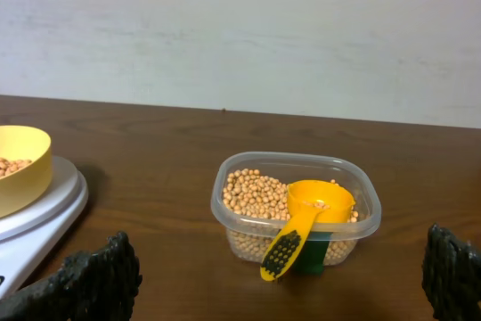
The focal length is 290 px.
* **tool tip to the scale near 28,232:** 287 mm
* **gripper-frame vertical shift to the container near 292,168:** 75 mm down
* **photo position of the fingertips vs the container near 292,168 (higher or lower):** Lower
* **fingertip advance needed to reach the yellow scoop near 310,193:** 197 mm
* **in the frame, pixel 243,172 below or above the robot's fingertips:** Above
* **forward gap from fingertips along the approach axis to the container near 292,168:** 224 mm
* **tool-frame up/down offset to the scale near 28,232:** 101 mm down
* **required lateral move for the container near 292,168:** Right
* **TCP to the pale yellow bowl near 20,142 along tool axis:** 214 mm
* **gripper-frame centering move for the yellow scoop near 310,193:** 38 mm right and 91 mm down
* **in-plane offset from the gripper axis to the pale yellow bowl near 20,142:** 274 mm left and 41 mm down
